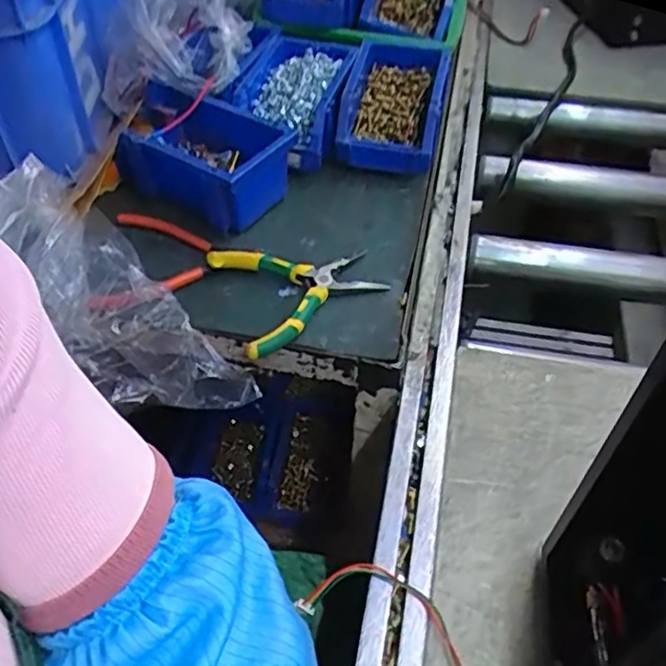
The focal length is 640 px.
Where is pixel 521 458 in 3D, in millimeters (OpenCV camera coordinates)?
(142, 95, 484)

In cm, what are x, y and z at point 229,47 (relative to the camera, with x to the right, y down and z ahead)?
(-10.5, -29.1, 65.1)

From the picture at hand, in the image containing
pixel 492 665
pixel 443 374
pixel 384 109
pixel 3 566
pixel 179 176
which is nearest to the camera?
pixel 3 566

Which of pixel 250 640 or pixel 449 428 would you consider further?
pixel 449 428

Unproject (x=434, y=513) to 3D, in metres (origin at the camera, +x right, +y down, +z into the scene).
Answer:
(0.072, 0.128, 0.455)

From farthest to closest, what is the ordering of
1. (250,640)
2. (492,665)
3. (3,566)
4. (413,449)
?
1. (413,449)
2. (492,665)
3. (250,640)
4. (3,566)

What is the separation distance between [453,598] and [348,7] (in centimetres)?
64.6

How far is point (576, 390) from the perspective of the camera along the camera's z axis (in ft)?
1.741

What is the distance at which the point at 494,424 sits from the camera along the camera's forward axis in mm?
503

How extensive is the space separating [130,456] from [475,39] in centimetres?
86.3

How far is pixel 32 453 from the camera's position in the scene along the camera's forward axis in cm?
22.1

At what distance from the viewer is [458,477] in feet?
1.559

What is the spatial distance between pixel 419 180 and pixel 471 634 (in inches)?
17.18

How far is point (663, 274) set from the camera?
67.8cm

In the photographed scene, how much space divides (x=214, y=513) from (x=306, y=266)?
0.324 m

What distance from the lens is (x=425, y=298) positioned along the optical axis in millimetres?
585

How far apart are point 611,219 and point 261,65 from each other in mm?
464

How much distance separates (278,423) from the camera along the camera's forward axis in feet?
2.958

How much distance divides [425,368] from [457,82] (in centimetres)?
50.2

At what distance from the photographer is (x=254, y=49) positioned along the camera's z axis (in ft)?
2.302

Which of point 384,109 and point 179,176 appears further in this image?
point 384,109

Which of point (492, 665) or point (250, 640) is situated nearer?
point (250, 640)

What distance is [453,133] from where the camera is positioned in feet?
2.524
